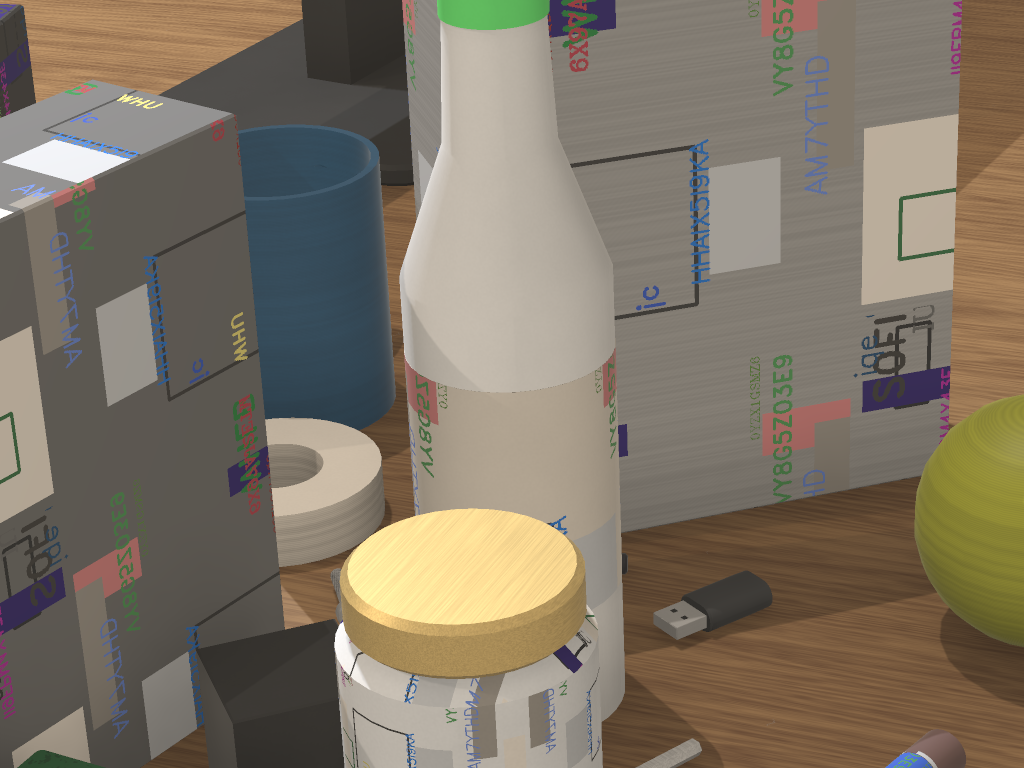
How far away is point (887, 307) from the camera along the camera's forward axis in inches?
34.98

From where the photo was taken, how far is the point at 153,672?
0.78 m

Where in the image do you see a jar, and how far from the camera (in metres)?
(468, 646), 0.626 metres

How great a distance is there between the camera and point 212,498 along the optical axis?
0.78m

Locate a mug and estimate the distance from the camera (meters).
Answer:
[318,273], 0.937 meters

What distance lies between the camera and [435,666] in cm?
62.9

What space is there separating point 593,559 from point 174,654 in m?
0.13

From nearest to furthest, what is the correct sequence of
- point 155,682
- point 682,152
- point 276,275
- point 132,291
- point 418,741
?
point 418,741
point 132,291
point 155,682
point 682,152
point 276,275

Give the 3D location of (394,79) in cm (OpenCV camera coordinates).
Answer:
(-5.6, -14.5, 127.6)

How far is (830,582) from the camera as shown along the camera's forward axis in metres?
0.86

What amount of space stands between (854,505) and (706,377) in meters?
0.07

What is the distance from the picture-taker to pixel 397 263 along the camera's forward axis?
1.10m

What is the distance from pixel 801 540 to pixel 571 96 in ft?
0.56

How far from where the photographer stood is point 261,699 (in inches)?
29.05

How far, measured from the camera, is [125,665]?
766mm

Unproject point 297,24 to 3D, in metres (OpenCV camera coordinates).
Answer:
(-0.108, -0.182, 1.356)

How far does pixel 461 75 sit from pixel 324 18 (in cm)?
56.2

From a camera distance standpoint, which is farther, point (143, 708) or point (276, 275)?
point (276, 275)

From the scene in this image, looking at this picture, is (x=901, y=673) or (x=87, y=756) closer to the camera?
(x=87, y=756)
